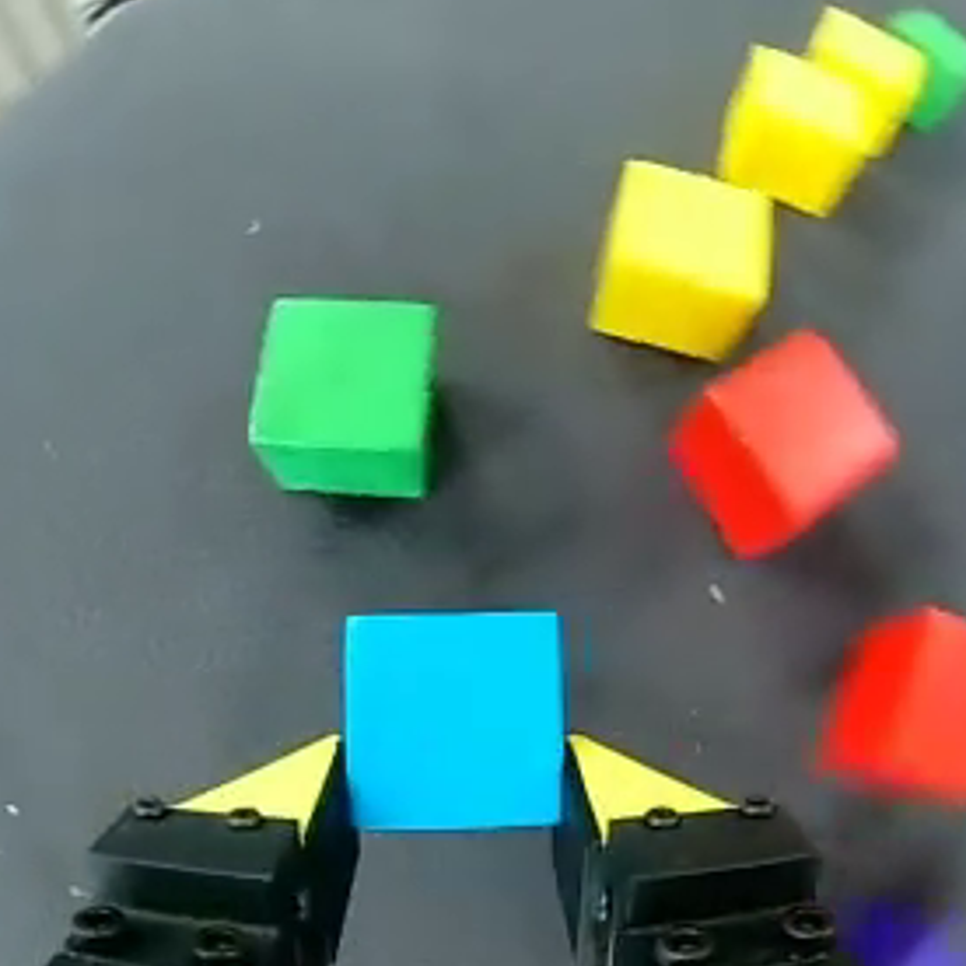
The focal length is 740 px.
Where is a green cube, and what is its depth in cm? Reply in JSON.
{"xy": [344, 372], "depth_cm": 12.7}
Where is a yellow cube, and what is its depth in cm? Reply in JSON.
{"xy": [687, 260], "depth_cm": 13.8}
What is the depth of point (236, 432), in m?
0.156
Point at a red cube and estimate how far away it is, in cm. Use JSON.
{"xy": [782, 435], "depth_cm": 12.7}
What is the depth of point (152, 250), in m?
0.172
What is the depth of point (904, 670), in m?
0.118
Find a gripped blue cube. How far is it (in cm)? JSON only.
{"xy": [453, 712], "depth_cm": 9.7}
